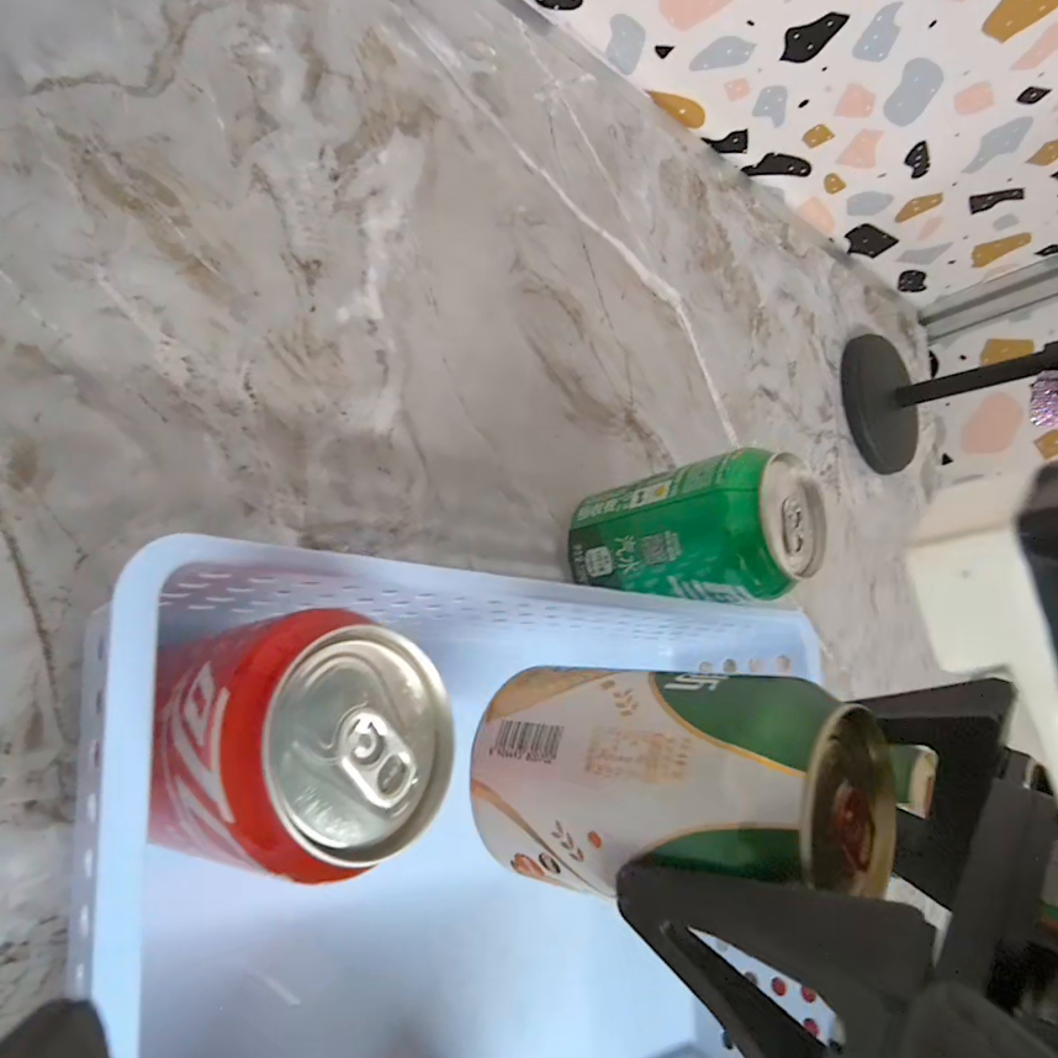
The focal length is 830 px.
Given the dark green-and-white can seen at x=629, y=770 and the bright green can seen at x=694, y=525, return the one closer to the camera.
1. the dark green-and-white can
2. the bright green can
1.
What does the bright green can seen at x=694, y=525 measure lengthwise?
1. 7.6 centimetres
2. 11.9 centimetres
2.
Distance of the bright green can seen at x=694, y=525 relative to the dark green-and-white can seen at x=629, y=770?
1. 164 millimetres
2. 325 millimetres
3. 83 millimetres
1.
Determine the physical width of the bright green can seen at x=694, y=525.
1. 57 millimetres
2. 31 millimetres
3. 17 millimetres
1.
